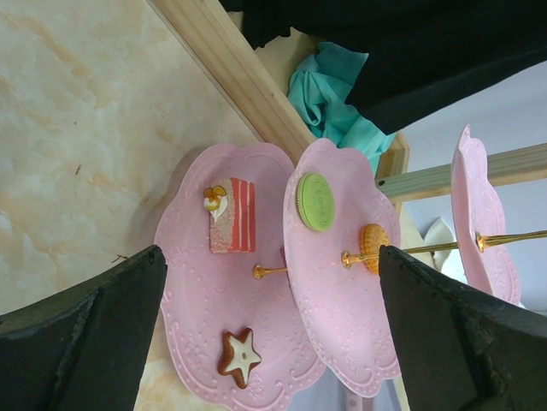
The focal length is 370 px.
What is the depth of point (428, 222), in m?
0.774
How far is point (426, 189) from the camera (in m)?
0.537
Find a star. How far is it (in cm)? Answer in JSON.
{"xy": [241, 359], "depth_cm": 32.0}
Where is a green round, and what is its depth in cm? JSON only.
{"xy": [314, 197], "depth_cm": 27.7}
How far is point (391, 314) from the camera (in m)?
0.134
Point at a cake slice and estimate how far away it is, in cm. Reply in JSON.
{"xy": [231, 194], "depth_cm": 32.1}
